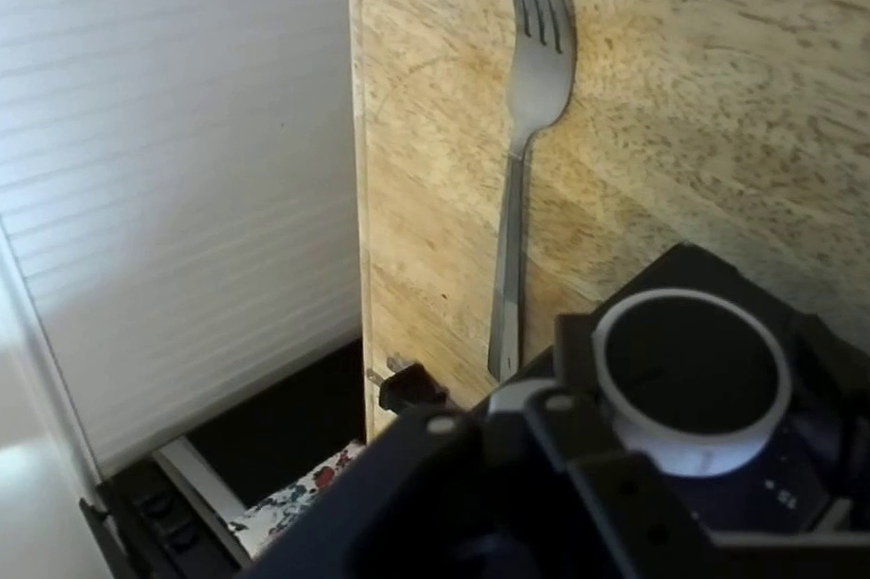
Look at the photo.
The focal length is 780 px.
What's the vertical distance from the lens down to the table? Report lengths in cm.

18.5 centimetres

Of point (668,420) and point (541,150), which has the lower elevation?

point (541,150)

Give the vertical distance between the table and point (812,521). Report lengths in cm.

7.2 centimetres

